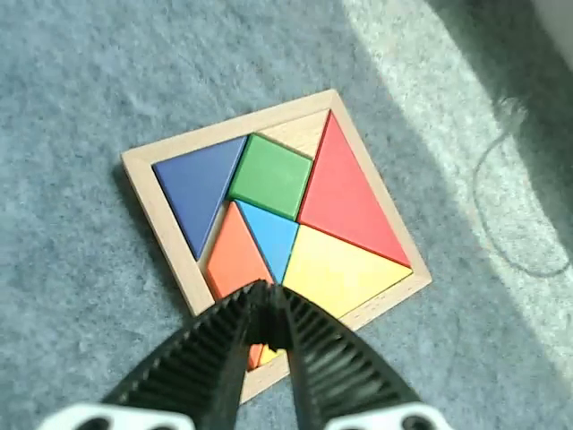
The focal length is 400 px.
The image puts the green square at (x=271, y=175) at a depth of 20.1 centimeters.
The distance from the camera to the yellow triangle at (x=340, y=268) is 20.2 centimeters.
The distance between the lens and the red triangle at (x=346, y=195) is 21.4 centimeters.
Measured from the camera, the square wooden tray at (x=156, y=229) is 17.5 centimeters away.
